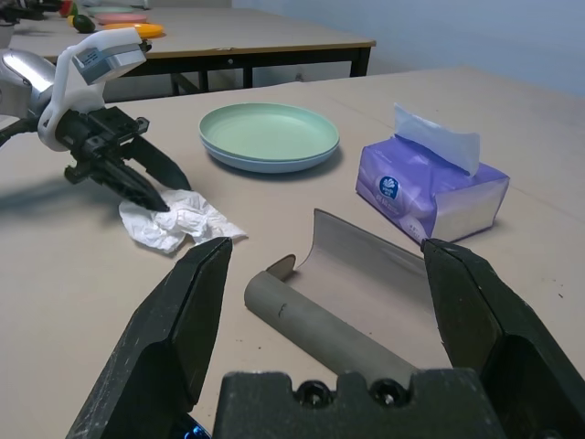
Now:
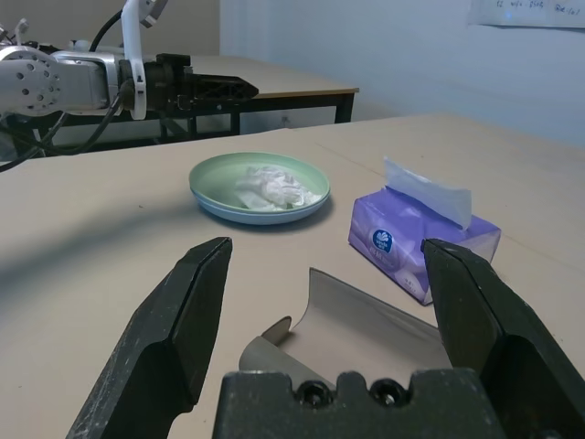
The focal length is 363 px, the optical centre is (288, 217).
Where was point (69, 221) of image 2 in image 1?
hidden
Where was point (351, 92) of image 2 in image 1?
[367, 46]
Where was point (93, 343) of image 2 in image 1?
[110, 276]
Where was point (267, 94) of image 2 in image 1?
[280, 47]
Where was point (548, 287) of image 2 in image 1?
[554, 237]
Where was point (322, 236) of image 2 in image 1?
[330, 185]
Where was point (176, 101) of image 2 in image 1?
moved
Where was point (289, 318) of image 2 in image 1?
[293, 257]
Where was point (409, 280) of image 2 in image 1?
[413, 226]
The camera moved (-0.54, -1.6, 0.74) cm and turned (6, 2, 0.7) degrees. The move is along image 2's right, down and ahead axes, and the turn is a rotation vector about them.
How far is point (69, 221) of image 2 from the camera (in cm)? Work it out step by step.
Same point in image 1: hidden, so can't triangulate
Depth by eye ≈ 41.7 cm
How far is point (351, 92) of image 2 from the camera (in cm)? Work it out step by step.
Same point in image 1: (367, 46)
Lens distortion: small
Corrected for the turn = (367, 46) rotated by (-6, -2, -0.7) degrees = (349, 91)
Shift in x = 349 − 351 = -2 px, too small to triangulate
Depth by eye ≈ 152.3 cm
